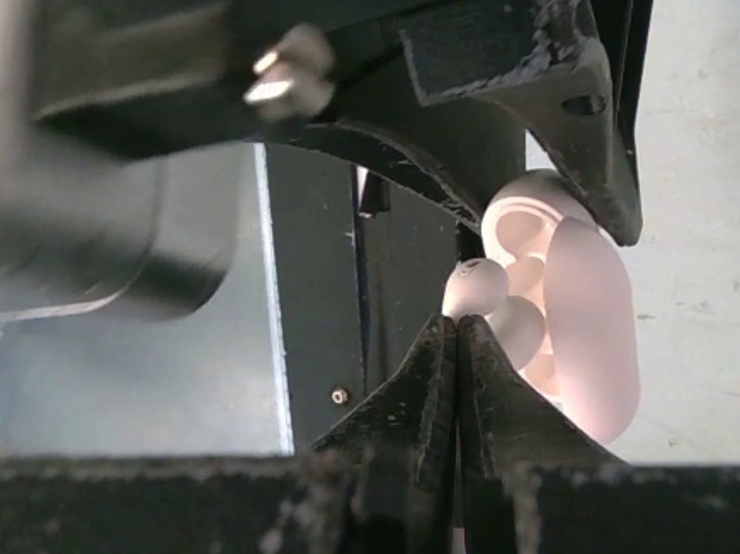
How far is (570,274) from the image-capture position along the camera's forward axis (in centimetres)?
15.1

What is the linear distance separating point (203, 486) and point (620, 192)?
0.143 metres

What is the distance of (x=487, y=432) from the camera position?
0.085m

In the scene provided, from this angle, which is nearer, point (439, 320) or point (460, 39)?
point (460, 39)

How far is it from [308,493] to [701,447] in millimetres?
318

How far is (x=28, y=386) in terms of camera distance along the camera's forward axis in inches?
24.75

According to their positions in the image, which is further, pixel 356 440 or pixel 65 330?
pixel 65 330

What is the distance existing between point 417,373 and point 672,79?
0.222 metres

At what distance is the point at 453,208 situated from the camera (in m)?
0.176

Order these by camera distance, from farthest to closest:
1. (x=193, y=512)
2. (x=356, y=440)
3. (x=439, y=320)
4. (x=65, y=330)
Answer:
(x=65, y=330) → (x=439, y=320) → (x=356, y=440) → (x=193, y=512)

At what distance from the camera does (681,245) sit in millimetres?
291

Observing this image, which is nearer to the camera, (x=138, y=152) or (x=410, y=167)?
(x=138, y=152)

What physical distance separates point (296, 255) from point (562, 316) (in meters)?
0.275

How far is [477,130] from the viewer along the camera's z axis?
17.4cm

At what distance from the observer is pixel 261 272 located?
1.428ft

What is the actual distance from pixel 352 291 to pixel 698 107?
19.9cm

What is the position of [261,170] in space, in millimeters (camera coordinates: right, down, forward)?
(-59, -60, 415)

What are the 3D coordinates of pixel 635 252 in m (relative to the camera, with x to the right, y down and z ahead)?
(0.114, -0.011, 0.304)

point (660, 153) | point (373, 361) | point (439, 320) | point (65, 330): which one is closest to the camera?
point (439, 320)

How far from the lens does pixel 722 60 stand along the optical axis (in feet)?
0.864

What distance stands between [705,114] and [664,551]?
11.00 inches

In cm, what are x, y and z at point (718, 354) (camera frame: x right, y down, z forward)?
(14.6, 3.3, 29.3)

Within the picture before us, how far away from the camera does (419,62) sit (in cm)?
9.4
